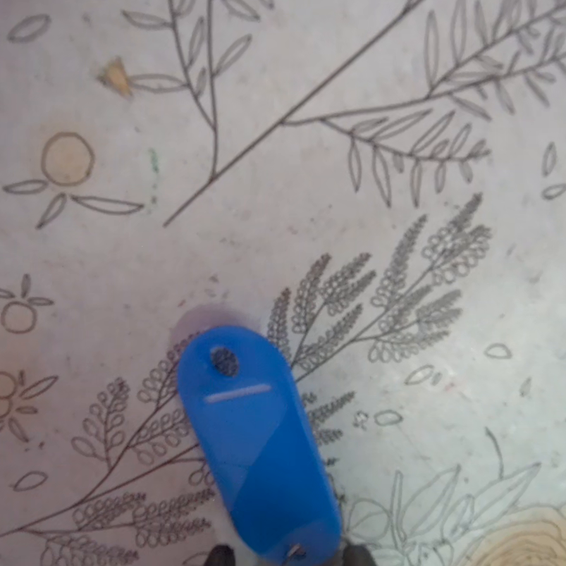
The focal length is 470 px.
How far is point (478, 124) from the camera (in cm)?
8.4
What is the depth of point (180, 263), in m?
0.09
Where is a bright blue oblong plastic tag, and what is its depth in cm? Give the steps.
Position in the image: (243, 401)
Opposite edges: (210, 469), (309, 428)
Apparent size = √((309 − 210)² + (469 − 428)²) = 107 px
Actual size ≈ 2.0 cm
Depth = focal length × actual size ÷ apparent size = 470 × 2.0 ÷ 107 = 8.8 cm
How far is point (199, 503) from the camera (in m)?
0.10
